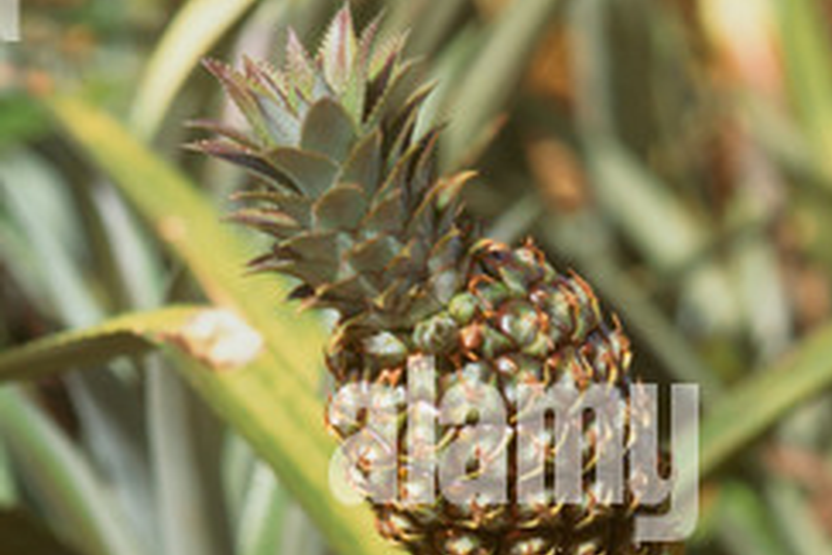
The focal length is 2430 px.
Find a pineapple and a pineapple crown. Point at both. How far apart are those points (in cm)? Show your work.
Pineapple: at (446, 344), depth ≈ 77.2 cm
Pineapple crown: at (347, 179), depth ≈ 76.8 cm
Difference in the image plane ≈ 6.1 cm
Depth difference = 77.2 − 76.8 = 0.4 cm
Total distance = √(difference in the image plane² + depth difference²) = √(6.1² + 0.4²) = 6.1 cm
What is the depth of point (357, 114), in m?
0.772
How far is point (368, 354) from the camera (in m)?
0.784
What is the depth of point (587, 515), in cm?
78.4
